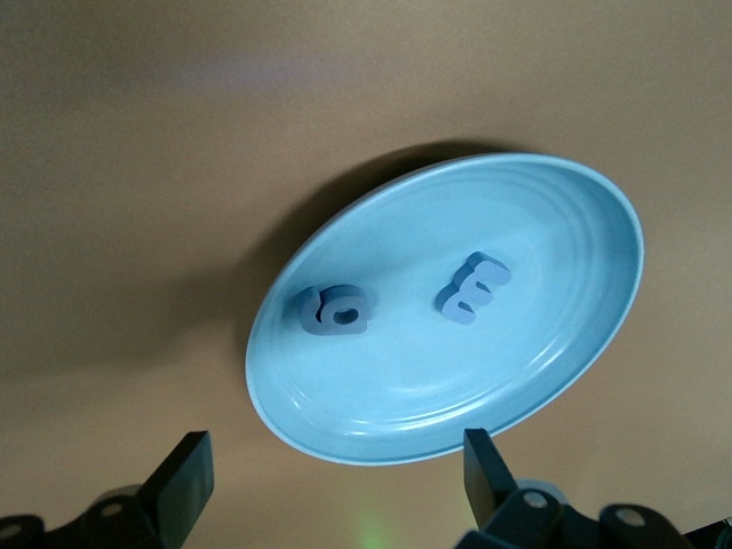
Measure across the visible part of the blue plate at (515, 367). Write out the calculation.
True span ≈ 18.5 cm
Edges: (253, 403), (634, 213)
Span in pixels = √((634 − 253)² + (403 − 213)²) = 426 px
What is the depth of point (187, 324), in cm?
19.4
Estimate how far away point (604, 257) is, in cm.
22.0
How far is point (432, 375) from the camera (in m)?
0.254
